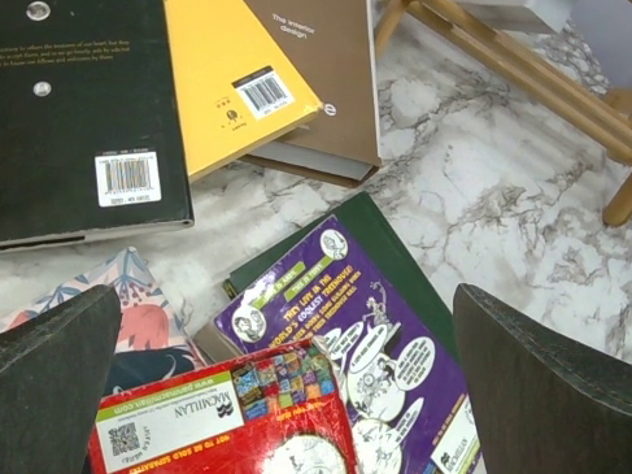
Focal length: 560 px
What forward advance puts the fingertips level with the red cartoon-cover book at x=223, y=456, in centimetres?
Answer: 1 centimetre
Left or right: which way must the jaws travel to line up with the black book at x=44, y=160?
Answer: left
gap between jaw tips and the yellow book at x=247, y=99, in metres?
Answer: 0.26 metres
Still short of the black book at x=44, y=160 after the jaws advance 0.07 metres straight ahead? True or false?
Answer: true
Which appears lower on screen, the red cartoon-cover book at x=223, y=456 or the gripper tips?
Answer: the red cartoon-cover book at x=223, y=456
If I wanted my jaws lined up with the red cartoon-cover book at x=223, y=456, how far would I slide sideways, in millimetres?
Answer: 36 millimetres left
